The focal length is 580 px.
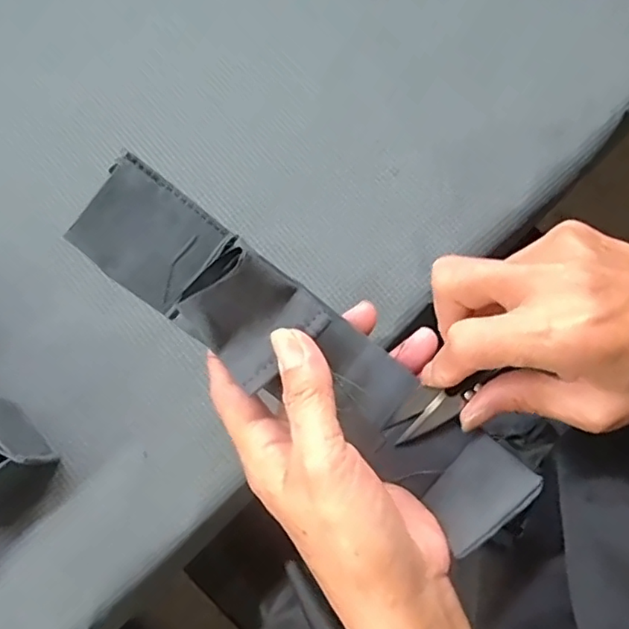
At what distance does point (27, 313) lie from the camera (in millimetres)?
380

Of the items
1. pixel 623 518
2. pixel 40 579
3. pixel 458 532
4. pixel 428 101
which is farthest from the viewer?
pixel 428 101

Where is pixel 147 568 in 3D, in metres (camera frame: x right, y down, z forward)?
(-0.095, 0.145, 0.332)

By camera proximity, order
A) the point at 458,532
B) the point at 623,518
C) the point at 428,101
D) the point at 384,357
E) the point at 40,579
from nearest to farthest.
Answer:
1. the point at 623,518
2. the point at 458,532
3. the point at 384,357
4. the point at 40,579
5. the point at 428,101

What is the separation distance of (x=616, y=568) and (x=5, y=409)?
310 mm

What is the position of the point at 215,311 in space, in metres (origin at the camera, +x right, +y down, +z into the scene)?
(-0.038, -0.001, 0.225)

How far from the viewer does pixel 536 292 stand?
0.21 m

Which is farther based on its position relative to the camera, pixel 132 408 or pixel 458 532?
pixel 132 408

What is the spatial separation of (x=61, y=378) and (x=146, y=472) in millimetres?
83

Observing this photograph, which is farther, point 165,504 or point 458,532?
point 165,504

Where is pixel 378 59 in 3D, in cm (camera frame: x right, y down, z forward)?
(4.7, -18.5, 42.2)

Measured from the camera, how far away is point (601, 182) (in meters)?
1.24

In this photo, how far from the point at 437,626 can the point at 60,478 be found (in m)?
0.24

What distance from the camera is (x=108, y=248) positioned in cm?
23.2

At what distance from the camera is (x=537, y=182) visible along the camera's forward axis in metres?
0.38

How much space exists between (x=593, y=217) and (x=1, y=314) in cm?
123.3

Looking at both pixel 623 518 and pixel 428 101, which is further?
pixel 428 101

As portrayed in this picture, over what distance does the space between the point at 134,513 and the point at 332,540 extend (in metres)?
0.18

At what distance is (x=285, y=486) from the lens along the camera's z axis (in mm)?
212

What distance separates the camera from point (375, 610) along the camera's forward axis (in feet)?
0.65

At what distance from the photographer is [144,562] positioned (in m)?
0.33

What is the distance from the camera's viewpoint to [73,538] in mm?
336

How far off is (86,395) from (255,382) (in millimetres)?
178
